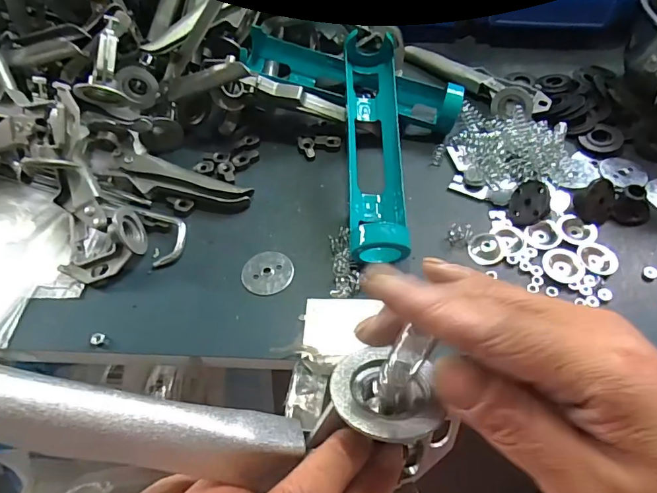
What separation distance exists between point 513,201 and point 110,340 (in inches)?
15.42

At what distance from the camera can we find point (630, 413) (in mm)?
113

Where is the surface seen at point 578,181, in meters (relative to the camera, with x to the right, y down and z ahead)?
(0.261, -0.068, 0.454)

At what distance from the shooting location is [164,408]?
0.499ft

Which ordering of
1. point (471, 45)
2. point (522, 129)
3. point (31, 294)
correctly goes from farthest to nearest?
1. point (471, 45)
2. point (522, 129)
3. point (31, 294)

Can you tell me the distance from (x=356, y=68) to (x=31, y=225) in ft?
1.221

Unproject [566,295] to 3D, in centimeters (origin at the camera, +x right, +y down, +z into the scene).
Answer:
(21.3, 4.3, 38.9)

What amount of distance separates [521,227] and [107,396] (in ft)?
1.263

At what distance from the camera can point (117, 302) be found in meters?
0.417

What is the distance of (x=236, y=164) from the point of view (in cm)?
50.2

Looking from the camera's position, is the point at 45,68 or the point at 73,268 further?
the point at 45,68

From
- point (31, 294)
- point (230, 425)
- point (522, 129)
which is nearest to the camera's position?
point (230, 425)

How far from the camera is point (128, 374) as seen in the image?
0.841 meters

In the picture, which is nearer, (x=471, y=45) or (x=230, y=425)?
(x=230, y=425)

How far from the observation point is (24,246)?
444 millimetres

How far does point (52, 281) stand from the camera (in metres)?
0.428

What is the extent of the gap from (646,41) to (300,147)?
407 millimetres

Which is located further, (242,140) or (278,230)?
(242,140)

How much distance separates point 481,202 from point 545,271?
9.7 cm

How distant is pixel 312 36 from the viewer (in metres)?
0.557

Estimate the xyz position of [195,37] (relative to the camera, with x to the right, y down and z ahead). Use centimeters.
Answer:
(-14.5, -22.8, 50.0)

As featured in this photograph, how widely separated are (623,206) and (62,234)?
0.550 m

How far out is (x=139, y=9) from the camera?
0.576m
